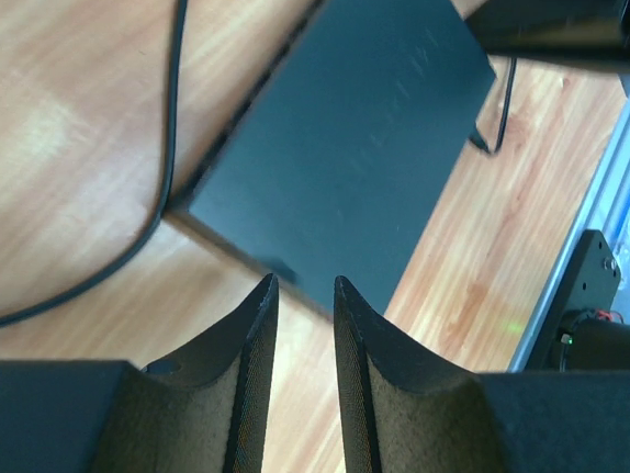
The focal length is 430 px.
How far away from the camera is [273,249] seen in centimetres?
15.5

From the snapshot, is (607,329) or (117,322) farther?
(607,329)

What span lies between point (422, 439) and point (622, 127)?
0.45 metres

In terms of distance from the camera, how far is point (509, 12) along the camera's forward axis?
7.97 inches

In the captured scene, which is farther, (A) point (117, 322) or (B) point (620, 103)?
(B) point (620, 103)

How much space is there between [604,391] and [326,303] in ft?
0.46

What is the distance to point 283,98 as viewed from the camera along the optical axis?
0.506 ft

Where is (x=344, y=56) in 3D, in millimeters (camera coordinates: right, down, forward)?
(11, -71, 168)

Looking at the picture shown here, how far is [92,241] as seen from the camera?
5.66 inches

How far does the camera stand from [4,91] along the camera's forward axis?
0.13m

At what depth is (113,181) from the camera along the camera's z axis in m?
0.15

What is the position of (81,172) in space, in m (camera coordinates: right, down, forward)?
(-0.078, -0.021, 0.140)

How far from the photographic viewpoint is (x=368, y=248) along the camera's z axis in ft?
0.60

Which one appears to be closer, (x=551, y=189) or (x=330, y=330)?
(x=330, y=330)

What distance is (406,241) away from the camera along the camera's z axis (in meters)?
0.20

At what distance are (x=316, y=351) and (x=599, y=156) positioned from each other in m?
0.31

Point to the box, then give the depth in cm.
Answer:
[356, 128], 17.4 cm

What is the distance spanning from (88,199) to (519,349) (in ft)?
0.96
